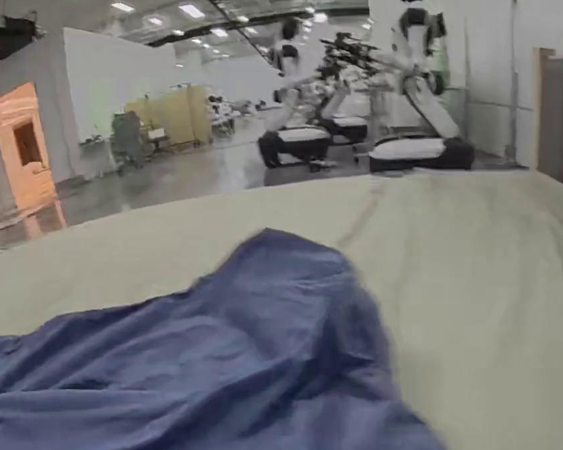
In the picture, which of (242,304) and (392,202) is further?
(392,202)

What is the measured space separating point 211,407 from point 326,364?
94mm

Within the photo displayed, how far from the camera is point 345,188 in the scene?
0.917 m

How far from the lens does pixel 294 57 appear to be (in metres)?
3.557

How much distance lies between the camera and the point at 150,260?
2.146ft

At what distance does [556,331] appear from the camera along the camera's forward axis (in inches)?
11.29

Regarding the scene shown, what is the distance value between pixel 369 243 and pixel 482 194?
35.8 cm

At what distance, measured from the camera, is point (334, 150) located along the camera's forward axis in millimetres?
4370

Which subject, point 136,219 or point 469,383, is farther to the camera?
point 136,219

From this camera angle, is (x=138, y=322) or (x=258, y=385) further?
(x=138, y=322)

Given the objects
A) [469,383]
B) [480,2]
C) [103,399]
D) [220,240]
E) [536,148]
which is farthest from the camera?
[480,2]

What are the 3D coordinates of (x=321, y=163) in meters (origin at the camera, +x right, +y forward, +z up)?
(0.366, 3.647, 0.598)

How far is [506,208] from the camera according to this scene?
2.094 ft

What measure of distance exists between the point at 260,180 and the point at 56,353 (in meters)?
3.278

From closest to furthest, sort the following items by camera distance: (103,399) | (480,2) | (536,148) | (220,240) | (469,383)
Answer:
(469,383)
(103,399)
(220,240)
(536,148)
(480,2)

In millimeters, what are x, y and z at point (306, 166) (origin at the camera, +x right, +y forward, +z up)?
(236, 3768, 580)

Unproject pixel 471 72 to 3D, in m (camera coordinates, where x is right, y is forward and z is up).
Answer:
(1.869, 3.535, 1.732)

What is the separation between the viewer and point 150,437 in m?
0.239

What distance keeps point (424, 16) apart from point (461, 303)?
226.5 centimetres

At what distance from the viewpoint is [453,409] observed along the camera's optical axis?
23.2cm

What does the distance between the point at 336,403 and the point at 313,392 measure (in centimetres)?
2.2

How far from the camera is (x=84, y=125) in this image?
652.4 cm

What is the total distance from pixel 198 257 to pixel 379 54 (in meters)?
2.003
